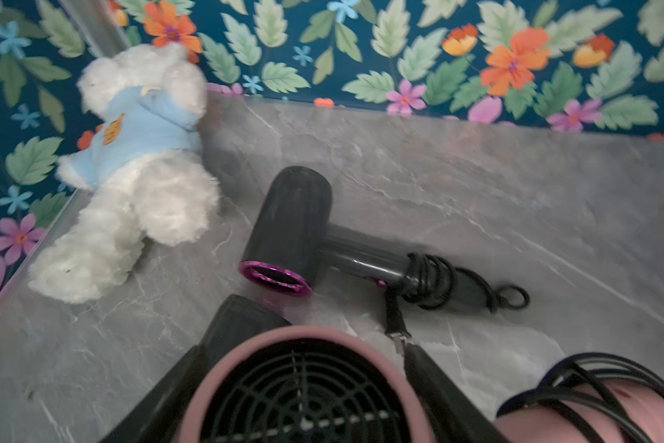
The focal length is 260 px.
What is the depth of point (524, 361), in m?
0.247
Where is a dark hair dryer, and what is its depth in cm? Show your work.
Position in the image: (296, 242)
Edges: (259, 215), (475, 311)
Size in the image = √((475 − 259)² + (311 − 215)²) = 236 px
Actual size ≈ 22.2 cm
Distance = focal length × actual size ÷ size in the image = 260 × 22.2 ÷ 236 = 24.5 cm
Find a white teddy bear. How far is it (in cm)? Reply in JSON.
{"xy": [156, 193], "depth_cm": 19.8}
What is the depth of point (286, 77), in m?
0.419
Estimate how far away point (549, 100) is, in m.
0.366
